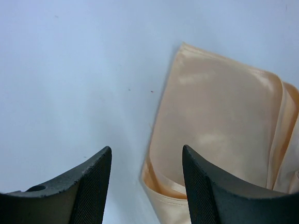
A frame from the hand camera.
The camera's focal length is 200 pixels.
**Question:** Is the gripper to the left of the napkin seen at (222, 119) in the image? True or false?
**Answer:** True

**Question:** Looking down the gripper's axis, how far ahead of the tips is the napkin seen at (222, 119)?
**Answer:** Roughly 93 mm

